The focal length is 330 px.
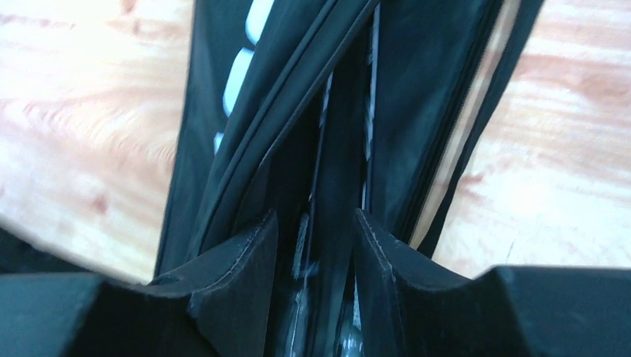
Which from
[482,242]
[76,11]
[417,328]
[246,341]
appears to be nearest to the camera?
[417,328]

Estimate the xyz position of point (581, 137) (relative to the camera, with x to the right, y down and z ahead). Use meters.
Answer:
(0.123, -0.019, 0.152)

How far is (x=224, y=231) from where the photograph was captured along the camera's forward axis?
0.356 ft

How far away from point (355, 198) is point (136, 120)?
184 mm

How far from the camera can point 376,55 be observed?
17.5 centimetres

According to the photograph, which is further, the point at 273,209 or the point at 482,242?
the point at 482,242

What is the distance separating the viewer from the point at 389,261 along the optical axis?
0.279ft

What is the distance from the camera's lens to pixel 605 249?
5.78 inches

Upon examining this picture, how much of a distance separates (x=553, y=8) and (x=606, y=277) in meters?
0.176

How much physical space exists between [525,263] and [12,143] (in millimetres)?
417

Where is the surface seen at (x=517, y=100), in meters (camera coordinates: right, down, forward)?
(0.099, -0.039, 0.162)

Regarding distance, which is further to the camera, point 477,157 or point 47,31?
point 47,31

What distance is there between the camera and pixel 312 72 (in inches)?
3.93

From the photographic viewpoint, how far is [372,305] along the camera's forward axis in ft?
0.288

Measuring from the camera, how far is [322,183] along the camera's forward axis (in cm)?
16.6

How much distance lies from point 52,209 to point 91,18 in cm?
16.6

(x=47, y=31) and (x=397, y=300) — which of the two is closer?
(x=397, y=300)

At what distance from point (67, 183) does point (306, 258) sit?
0.772 feet

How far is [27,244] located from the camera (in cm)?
9.8

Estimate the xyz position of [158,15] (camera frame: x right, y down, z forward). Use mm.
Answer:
(-119, -124, 248)

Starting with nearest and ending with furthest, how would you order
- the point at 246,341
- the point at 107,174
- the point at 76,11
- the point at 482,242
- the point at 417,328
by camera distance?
the point at 417,328 < the point at 246,341 < the point at 482,242 < the point at 107,174 < the point at 76,11

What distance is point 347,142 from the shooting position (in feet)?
0.555
